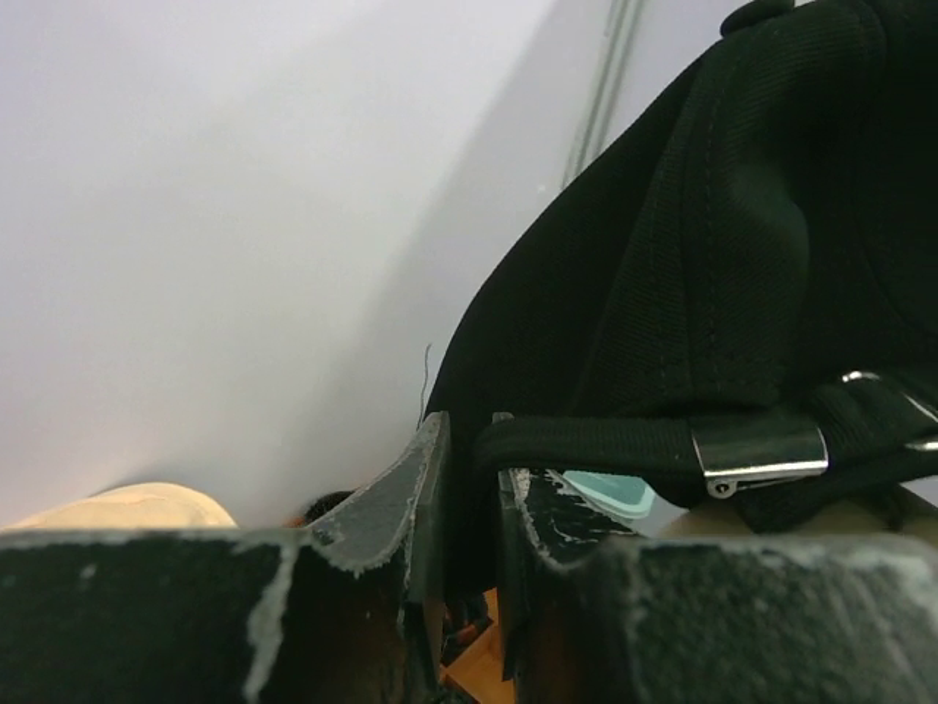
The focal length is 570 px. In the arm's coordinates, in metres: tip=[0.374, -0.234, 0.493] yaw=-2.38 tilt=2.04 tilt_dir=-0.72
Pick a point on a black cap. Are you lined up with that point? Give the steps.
Black cap: at (704, 250)
Where the gripper would land if lowered straight down: (468, 424)
Error right in the picture ~ 0.041 m
Error up in the picture ~ -0.010 m (measured parallel to the ground, though from here the point appears above the landing spot)
Picture right, in the arm's axes = (cos(yaw), sin(yaw)) = (cos(-2.38), sin(-2.38)) = (-0.724, -0.690)
Picture up, in the arm's axes = (-sin(yaw), cos(yaw)) = (0.690, -0.724)
Move = error right * picture right + error up * picture up = 0.041 * (-0.724, -0.690) + (-0.010) * (0.690, -0.724) = (-0.037, -0.021) m
Goal = tip + move = (0.374, -0.234) + (-0.037, -0.021) = (0.337, -0.255) m
Distance to move = sqrt((-0.037)**2 + (-0.021)**2) = 0.043 m
Lined up (within 0.02 m)? 0.043 >= 0.02, so no
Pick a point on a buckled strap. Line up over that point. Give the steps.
Buckled strap: at (756, 452)
Where the gripper would land if lowered straight down: (468, 424)
Error right in the picture ~ 0.057 m
Error up in the picture ~ -0.030 m
Picture right, in the arm's axes = (cos(yaw), sin(yaw)) = (cos(-2.38), sin(-2.38)) = (-0.724, -0.690)
Picture up, in the arm's axes = (-sin(yaw), cos(yaw)) = (0.690, -0.724)
Move = error right * picture right + error up * picture up = 0.057 * (-0.724, -0.690) + (-0.030) * (0.690, -0.724) = (-0.062, -0.018) m
Goal = tip + move = (0.374, -0.234) + (-0.062, -0.018) = (0.312, -0.252) m
Distance to move = sqrt((-0.062)**2 + (-0.018)**2) = 0.065 m
Already lined up (within 0.02 m)? 0.065 >= 0.02, so no
